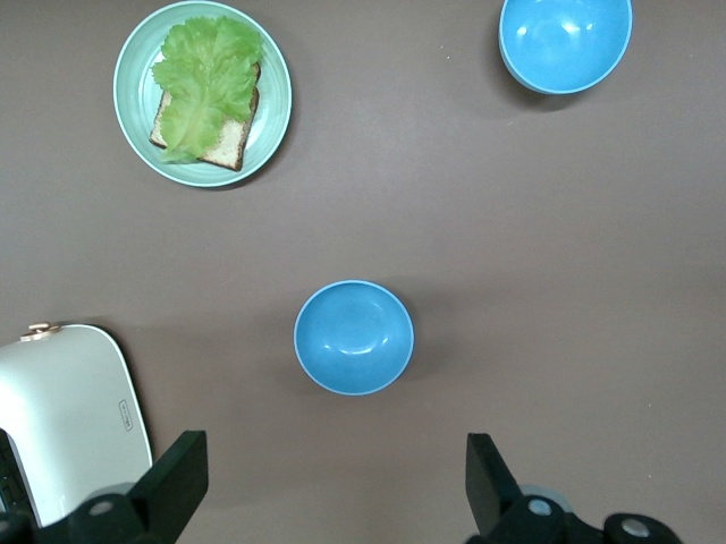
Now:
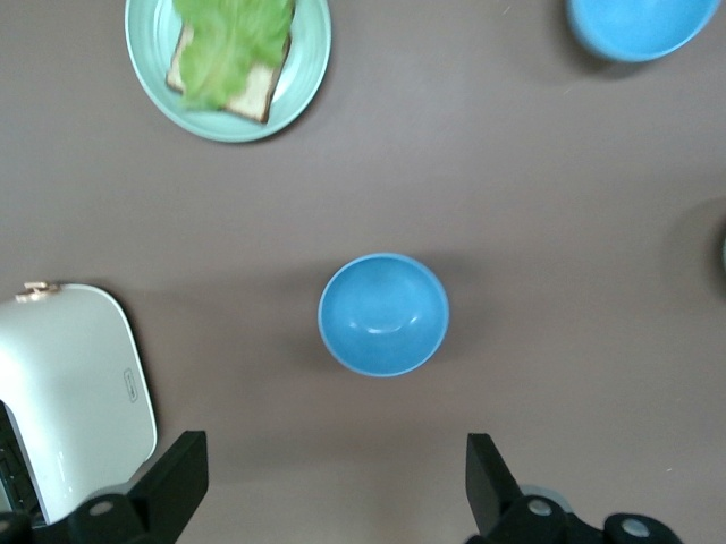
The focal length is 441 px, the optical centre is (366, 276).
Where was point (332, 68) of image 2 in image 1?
[296, 118]
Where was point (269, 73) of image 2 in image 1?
[240, 126]
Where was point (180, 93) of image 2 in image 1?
[163, 148]
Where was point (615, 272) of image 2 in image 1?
[572, 285]
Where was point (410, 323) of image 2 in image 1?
[381, 344]
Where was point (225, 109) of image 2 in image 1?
[202, 159]
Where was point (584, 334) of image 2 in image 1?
[549, 346]
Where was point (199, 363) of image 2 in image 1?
[189, 391]
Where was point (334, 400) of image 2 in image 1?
[317, 421]
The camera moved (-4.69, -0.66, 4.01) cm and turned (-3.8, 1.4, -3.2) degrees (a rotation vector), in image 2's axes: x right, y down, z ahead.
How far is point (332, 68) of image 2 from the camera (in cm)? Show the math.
Same point in image 1: (296, 118)
Lens distortion: small
With the camera's turn undone = (296, 118) rotated by (3.8, -1.4, 3.2) degrees = (293, 79)
Parallax in x = 293 - 332 = -39 px
Pixels from centre = 293 - 366 = -73 px
Depth = (focal length × move right - pixels from centre × move ahead) / parallax = (441 × (-4.69) - (-73) × 4.01) / (-39) = (-2068.29 - (-292.73)) / (-39) = -1775.56 / (-39) = 45.5 cm
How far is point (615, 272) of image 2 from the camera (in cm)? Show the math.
Same point in image 1: (572, 285)
Lens distortion: small
With the camera's turn undone = (572, 285) rotated by (3.8, -1.4, 3.2) degrees = (559, 267)
Parallax in x = 559 - 615 = -56 px
Pixels from centre = 559 - 366 = 193 px
Depth = (focal length × move right - pixels from centre × move ahead) / parallax = (441 × (-4.69) - 193 × 4.01) / (-56) = (-2068.29 - 773.93) / (-56) = -2842.22 / (-56) = 50.8 cm
